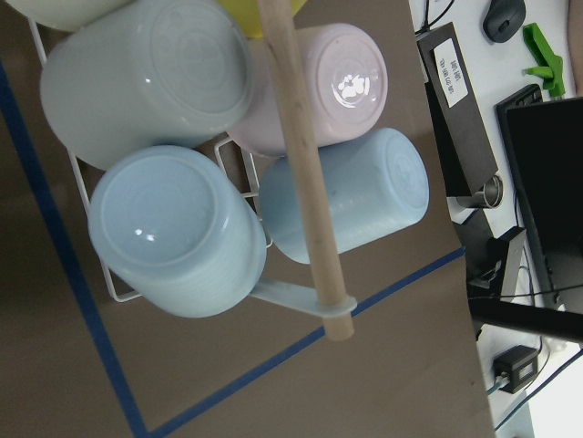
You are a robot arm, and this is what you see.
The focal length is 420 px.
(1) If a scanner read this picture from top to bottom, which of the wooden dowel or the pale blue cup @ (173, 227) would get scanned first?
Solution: the wooden dowel
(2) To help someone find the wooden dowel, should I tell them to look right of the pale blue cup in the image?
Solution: yes
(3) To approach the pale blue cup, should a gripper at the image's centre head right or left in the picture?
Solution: left
